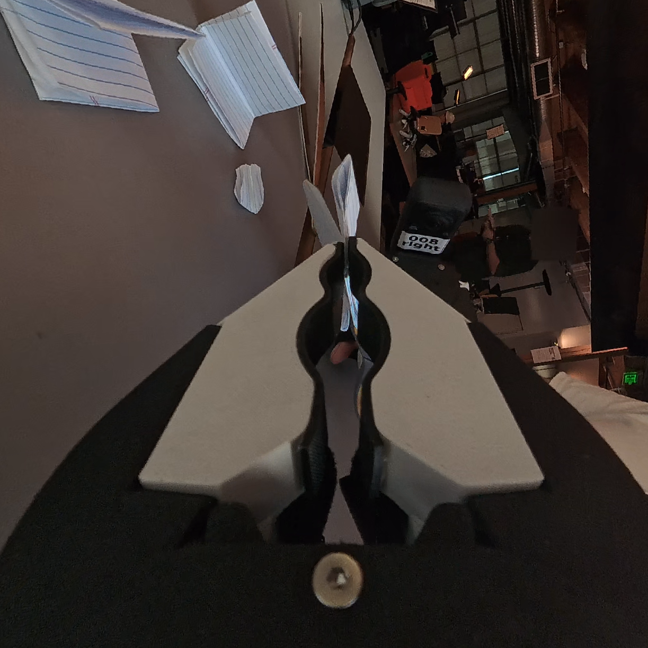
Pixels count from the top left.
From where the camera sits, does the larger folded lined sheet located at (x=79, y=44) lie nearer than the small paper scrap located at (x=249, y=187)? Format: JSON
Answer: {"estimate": true}
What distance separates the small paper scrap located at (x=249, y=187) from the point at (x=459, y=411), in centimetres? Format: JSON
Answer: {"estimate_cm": 23.3}
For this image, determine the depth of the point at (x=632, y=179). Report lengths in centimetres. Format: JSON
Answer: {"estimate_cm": 433.8}
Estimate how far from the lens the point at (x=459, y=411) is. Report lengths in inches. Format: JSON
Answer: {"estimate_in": 3.0}
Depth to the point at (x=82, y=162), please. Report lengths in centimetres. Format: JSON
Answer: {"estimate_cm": 16.7}
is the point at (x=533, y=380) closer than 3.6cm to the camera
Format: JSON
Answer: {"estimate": false}
